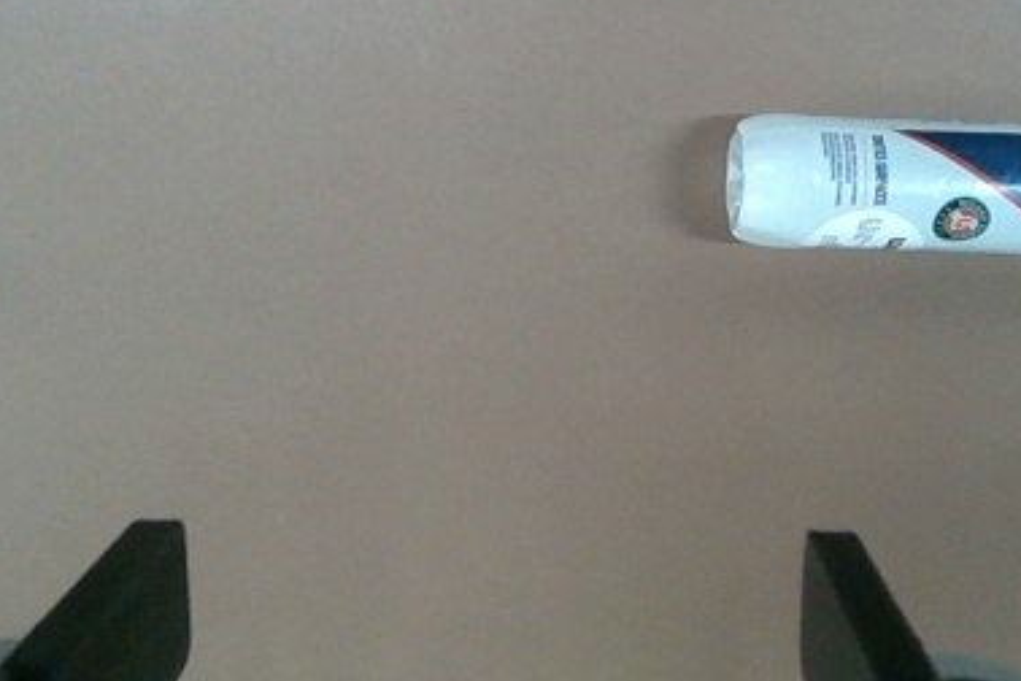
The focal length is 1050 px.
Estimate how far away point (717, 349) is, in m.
0.647
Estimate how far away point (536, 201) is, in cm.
63.0
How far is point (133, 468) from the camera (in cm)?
66.4
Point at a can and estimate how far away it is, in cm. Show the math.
Position in the image: (814, 182)
Edges: (932, 249), (936, 122)
Apparent size = sqrt((936 - 932)^2 + (249 - 122)^2) = 127 px
Actual size: about 6.9 cm
Distance = focal length * actual size / apparent size = 1050 * 6.9 / 127 = 57.0 cm
